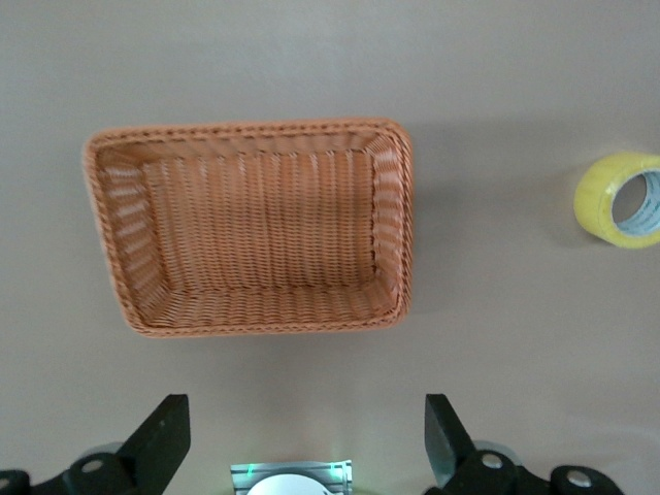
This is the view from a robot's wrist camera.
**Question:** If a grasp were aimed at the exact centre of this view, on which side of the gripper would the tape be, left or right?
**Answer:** right

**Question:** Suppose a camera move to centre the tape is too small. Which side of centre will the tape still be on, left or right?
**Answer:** right

